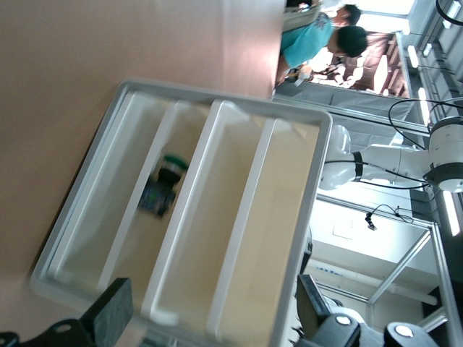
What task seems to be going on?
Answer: A robot seems to be picking or placing a small object in a divided tray.
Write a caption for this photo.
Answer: A divided tray holding a small green-topped object sits on a table near a white robot arm.
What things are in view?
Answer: A divided tray, a small dark object with a green top, a brown tabletop, black gripper parts, a white robot arm, metal framing and people in the background.
If we only count the gripper's forward direction, how far is the green-capped button near (164,185) from the fingertips, in centimetres? Leave out the unit.
Answer: 19.2
In which direction and by how much should the end effector translate sideways to align with the green-capped button near (164,185), in centimetres?
Answer: 7.7 to the left
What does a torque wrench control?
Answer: How tightly a fastener is turned
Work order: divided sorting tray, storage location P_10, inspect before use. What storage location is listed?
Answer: The storage location listed is P_10.
